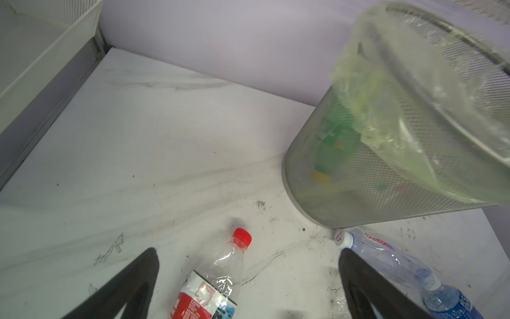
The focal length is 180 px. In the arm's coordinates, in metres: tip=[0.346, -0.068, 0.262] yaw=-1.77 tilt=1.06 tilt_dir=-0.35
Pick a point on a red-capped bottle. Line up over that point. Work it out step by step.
Red-capped bottle: pixel (211, 287)
Where the gripper would land: (210, 275)
Gap right in the image ~ -0.001 m
Gap up in the image ~ -0.015 m
Image right, in the arm's axes = (cos(yaw), sin(yaw)) = (cos(-1.77), sin(-1.77)) = (-0.198, -0.980)
Image up, in the arm's axes = (-sin(yaw), cos(yaw)) = (0.980, -0.198)
Move = gap right * image right + gap up * image up = -0.001 * (-0.198, -0.980) + (-0.015) * (0.980, -0.198) = (-0.015, 0.004) m
Goal = tip + move = (0.346, -0.068) + (-0.015, 0.004) = (0.331, -0.064) m
Distance to move = sqrt((-0.015)**2 + 0.004**2) = 0.016 m
Lined up to begin with (within 0.02 m)? 0.016 < 0.02, so yes
